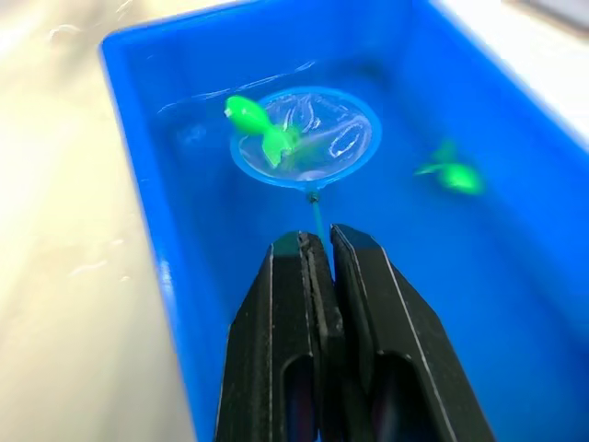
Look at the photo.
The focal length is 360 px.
[request] Let me know whether the surface at (273, 178) is farther from the camera than 300 millimetres.
[reply] Nope.
[request] Taking depth into account, what's the distance between the surface at (266, 178) and the surface at (359, 109)? I need it in millimeters. Roughly is fine. Spell it out.
[reply] Sixty-two millimetres.
[request] Which lies at a shorter distance from the camera: the surface at (359, 109) or the surface at (332, 301)?
[reply] The surface at (332, 301).
[request] Can you estimate how far the surface at (332, 301) is from the surface at (67, 267)? I need it in millimeters. Roughly is fine. Spell it out.
[reply] One hundred eighty-six millimetres.
[request] Which of these is closer to the viewer: the surface at (28, 348) or the surface at (406, 17)?
[reply] The surface at (28, 348).
